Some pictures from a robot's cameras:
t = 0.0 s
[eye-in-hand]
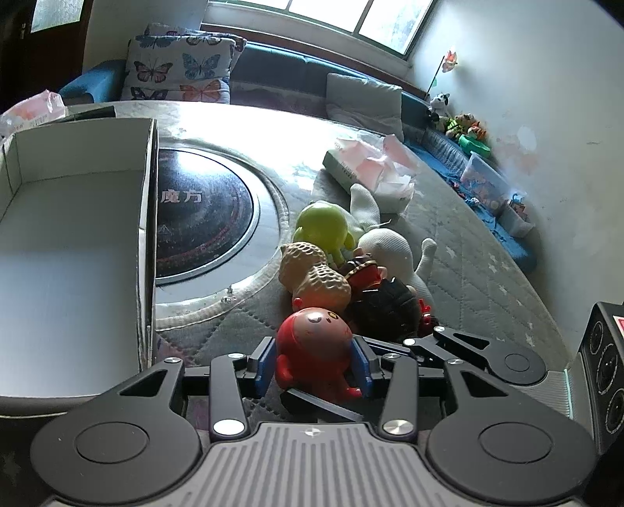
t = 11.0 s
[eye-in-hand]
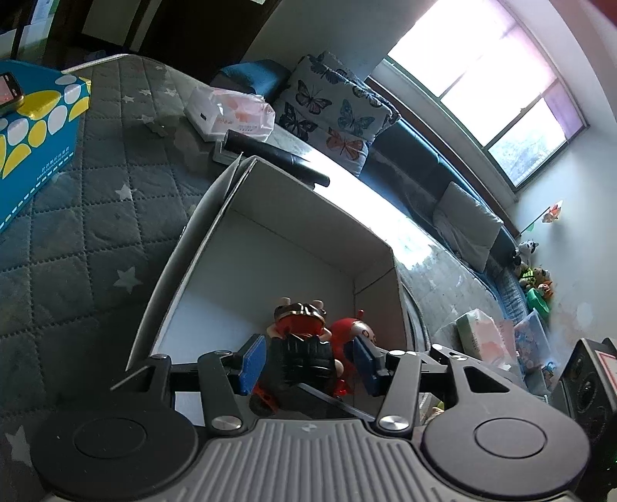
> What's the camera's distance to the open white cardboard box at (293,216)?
0.308 metres.
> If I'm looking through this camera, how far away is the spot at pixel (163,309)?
0.133 metres.
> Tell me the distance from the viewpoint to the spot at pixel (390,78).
1.981 metres.
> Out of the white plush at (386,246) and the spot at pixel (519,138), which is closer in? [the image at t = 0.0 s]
The white plush at (386,246).
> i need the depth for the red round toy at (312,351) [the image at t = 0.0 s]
0.144 metres.
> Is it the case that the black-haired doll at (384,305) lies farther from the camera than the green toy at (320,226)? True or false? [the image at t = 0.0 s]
False.
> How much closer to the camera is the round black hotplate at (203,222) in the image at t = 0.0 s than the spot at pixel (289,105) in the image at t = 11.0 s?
1.096 metres.
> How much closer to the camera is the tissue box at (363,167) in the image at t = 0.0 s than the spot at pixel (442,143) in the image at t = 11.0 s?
1.690 metres.
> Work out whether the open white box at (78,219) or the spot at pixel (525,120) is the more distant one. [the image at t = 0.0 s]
The spot at pixel (525,120).
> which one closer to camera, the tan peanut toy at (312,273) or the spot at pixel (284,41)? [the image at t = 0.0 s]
The tan peanut toy at (312,273).
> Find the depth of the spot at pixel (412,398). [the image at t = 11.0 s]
0.069 metres.
